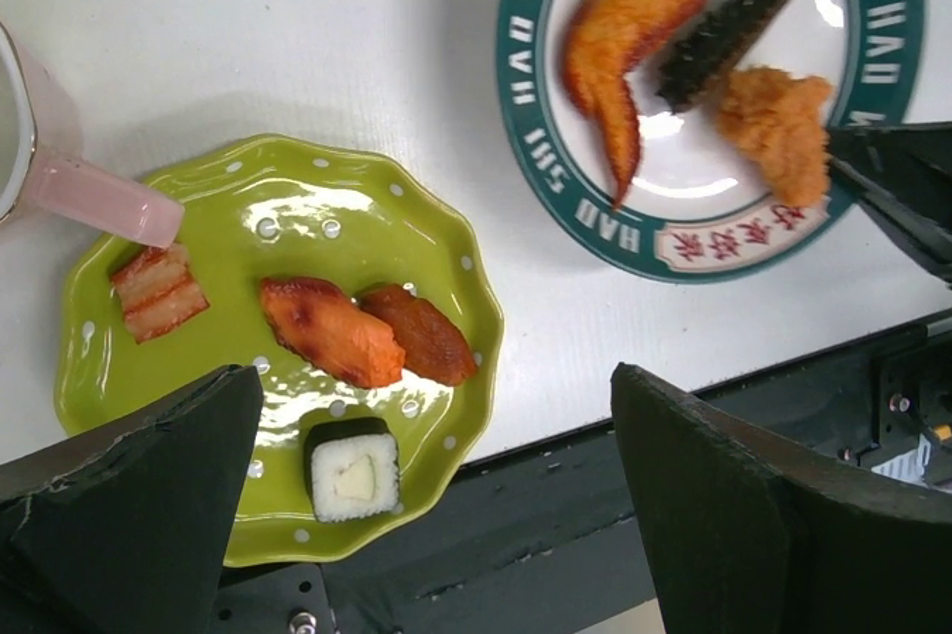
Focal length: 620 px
[request] If this photo were flipped horizontally, which side would the green plate at column 308, row 209 be on, left or right?
[reply] right
[request] Facing the lens head-on, would the green plate at column 308, row 209 be off to your left or right?
[reply] right
